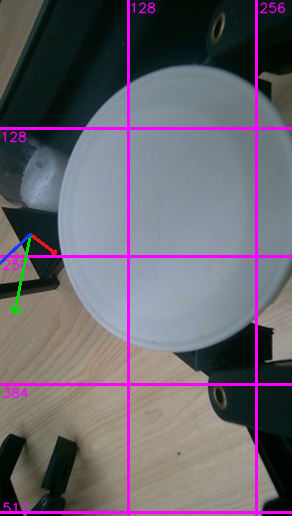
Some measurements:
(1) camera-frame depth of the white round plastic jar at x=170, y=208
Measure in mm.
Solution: Approx. 71 millimeters
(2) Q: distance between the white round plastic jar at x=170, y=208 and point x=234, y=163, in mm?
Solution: Approx. 19 millimeters
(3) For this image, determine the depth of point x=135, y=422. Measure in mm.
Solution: Approx. 223 millimeters
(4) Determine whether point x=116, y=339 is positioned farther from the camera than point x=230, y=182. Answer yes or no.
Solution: Yes
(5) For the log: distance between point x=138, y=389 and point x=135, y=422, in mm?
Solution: Approx. 30 millimeters
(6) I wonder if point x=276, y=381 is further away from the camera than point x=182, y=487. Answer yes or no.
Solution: No
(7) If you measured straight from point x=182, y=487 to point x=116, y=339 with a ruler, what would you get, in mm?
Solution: Approx. 122 millimeters
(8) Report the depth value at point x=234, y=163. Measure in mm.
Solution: Approx. 62 millimeters
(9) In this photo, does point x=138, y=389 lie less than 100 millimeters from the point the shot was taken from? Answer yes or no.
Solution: No
